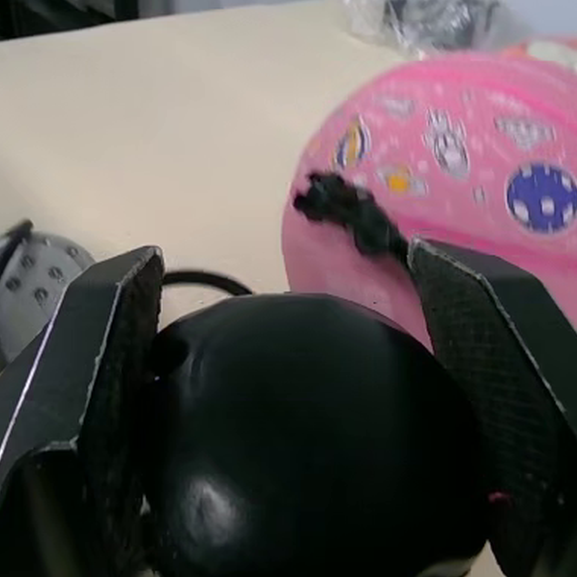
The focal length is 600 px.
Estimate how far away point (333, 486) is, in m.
0.063
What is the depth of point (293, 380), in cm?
7.1
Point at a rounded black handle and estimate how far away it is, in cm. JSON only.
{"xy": [305, 450], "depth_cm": 6.5}
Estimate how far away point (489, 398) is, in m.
0.072
